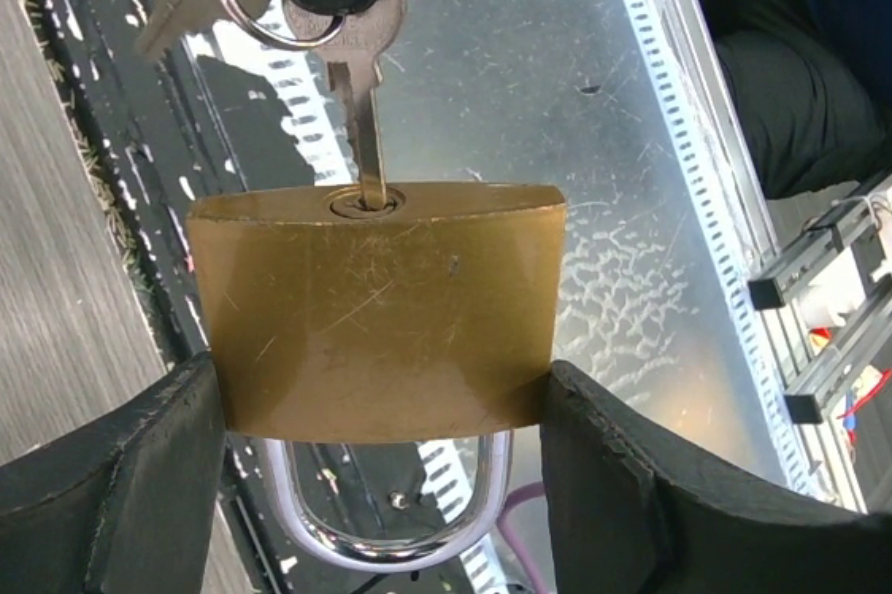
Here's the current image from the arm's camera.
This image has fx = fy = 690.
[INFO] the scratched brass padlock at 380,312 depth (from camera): 12.2 cm
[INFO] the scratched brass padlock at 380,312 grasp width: 6.6 cm
